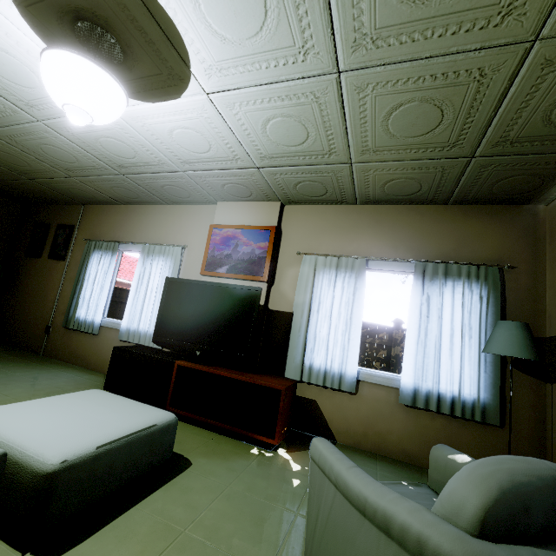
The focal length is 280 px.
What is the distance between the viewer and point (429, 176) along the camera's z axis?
2715 mm

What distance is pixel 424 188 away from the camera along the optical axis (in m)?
2.92

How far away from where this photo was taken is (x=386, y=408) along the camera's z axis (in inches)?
117

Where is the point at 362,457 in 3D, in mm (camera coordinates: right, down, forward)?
(849, 1799, 2787)

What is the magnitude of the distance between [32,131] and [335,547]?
436cm

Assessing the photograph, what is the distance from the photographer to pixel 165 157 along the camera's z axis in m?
3.13

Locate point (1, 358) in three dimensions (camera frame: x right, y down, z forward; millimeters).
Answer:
(-4250, 1234, 4270)

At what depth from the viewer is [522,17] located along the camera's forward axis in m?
1.34

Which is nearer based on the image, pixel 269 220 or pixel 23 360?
pixel 269 220

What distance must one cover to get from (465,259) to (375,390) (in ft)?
5.68

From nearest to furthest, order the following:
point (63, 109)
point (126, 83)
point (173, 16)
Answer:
point (173, 16)
point (63, 109)
point (126, 83)

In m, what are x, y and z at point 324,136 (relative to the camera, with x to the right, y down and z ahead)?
(0.40, -1.21, 2.38)

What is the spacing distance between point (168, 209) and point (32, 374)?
2959 mm

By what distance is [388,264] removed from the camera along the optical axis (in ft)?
10.7

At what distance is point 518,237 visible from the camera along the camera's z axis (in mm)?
2906

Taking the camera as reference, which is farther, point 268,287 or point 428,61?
point 268,287

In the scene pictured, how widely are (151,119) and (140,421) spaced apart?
250 cm

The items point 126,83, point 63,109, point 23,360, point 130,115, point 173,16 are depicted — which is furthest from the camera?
point 23,360

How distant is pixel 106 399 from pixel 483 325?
351 cm

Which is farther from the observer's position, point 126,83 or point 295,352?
point 295,352

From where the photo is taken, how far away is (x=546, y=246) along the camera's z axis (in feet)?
9.21

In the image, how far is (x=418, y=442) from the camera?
283cm

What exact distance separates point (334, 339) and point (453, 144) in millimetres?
2193
